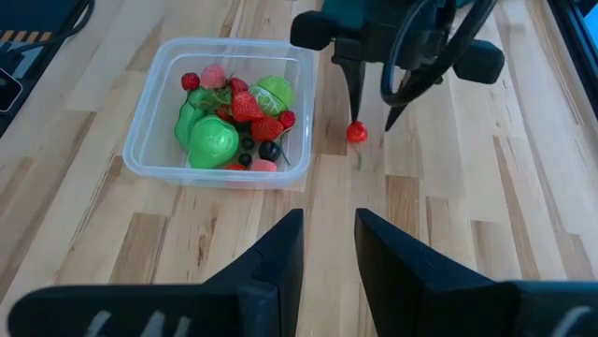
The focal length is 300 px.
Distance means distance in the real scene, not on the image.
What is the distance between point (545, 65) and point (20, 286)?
0.695m

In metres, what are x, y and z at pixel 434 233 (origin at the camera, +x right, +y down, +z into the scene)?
(0.141, 0.067, 0.319)

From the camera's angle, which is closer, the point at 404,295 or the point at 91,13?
the point at 404,295

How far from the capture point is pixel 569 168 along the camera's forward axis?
0.358m

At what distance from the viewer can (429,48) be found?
236 mm

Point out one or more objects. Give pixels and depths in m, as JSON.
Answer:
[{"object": "cherry", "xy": [357, 133], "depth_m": 0.354}]

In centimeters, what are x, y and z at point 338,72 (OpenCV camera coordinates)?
(5.1, -13.5, 41.9)

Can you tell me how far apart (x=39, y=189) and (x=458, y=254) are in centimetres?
45.7

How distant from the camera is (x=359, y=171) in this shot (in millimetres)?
349

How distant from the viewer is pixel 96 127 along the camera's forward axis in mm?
370

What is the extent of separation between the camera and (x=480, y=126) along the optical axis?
38.2 centimetres

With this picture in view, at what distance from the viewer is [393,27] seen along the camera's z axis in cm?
23.5

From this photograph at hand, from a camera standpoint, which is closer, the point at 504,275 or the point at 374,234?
the point at 374,234

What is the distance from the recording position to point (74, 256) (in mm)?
301

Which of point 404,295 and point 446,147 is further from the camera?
point 446,147

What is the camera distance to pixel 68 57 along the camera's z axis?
42.2 cm

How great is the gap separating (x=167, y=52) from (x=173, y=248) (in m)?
0.225

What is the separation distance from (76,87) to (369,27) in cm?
38.7
